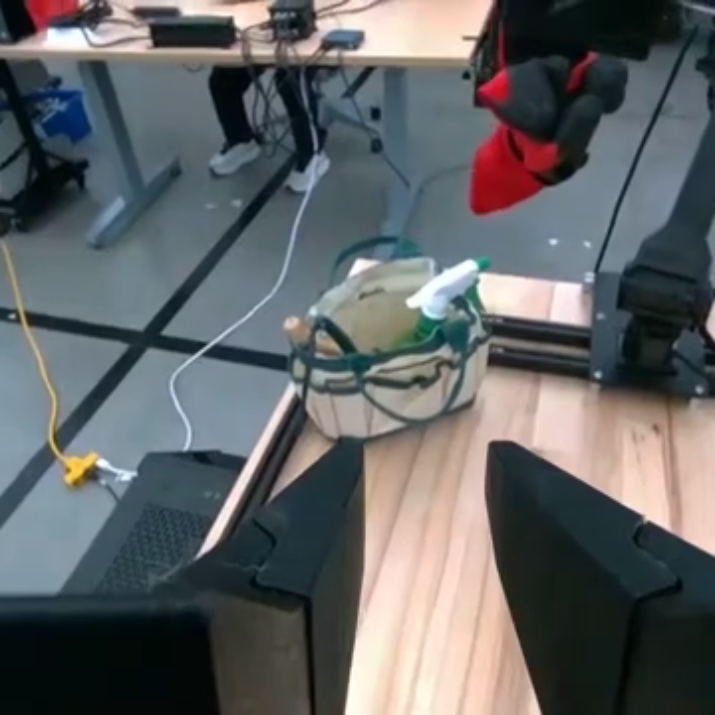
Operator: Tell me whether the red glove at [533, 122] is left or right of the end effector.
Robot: Right, no doubt.
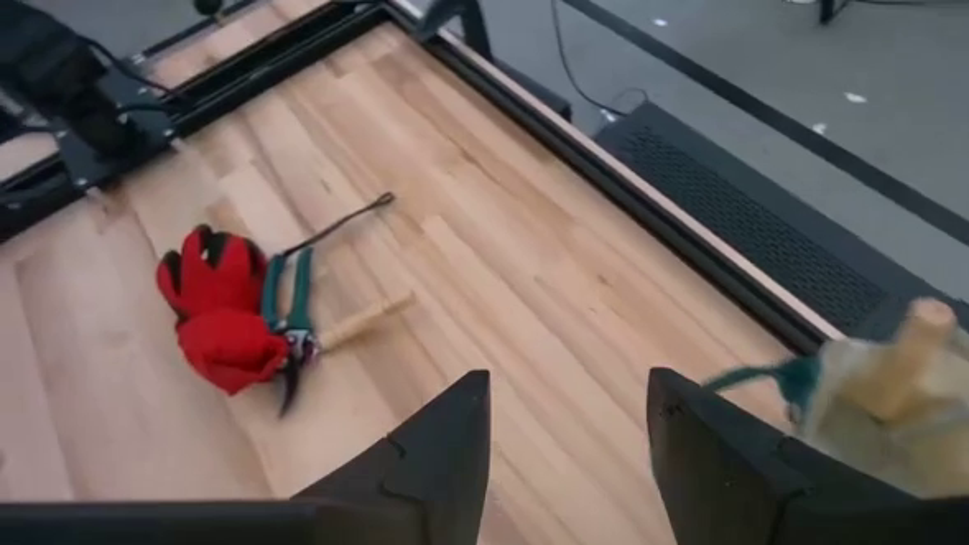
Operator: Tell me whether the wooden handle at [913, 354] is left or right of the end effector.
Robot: Right, no doubt.
